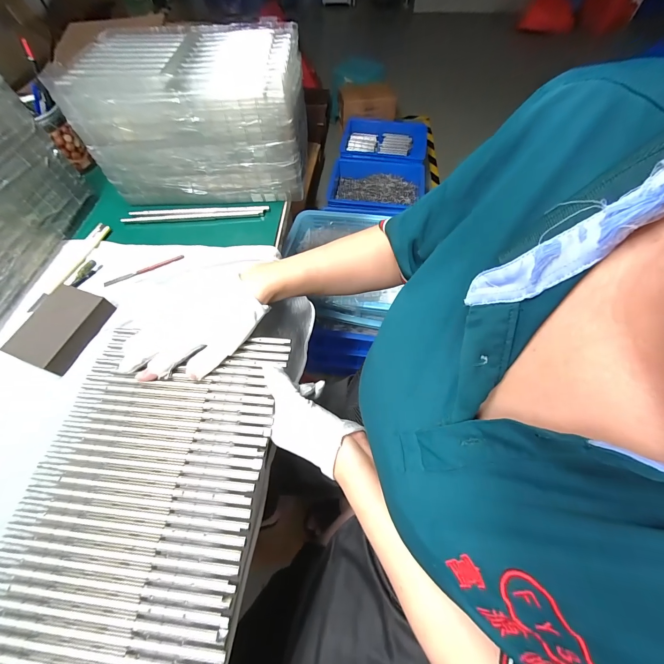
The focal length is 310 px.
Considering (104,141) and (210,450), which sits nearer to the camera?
(210,450)

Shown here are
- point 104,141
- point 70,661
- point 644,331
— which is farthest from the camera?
point 104,141

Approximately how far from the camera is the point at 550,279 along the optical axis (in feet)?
0.54

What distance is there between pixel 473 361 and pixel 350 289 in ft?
0.76

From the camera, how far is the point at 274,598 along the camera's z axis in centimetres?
44.6

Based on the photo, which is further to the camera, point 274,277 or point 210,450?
point 274,277

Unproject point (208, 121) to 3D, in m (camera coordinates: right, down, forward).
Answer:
(-0.149, -0.255, 0.370)

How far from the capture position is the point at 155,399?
32.1 cm

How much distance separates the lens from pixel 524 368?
0.17 metres

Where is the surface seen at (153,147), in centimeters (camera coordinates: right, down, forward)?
(-22.9, -23.7, 39.2)

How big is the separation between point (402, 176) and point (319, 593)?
1486mm

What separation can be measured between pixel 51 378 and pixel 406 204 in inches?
50.65

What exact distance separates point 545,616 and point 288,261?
346mm

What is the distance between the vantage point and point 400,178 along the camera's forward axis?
1393 mm

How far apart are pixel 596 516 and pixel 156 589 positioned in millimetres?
307

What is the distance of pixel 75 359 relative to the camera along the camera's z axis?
34.6 centimetres

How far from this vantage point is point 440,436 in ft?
0.67

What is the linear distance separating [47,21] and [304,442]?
7.011ft

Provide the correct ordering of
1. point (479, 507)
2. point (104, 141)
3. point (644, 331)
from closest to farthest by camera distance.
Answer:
point (644, 331), point (479, 507), point (104, 141)

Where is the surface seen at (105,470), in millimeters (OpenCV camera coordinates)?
(-214, 131, 289)

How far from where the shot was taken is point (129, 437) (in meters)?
0.30

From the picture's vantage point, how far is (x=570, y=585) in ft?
0.46

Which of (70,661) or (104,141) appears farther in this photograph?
(104,141)
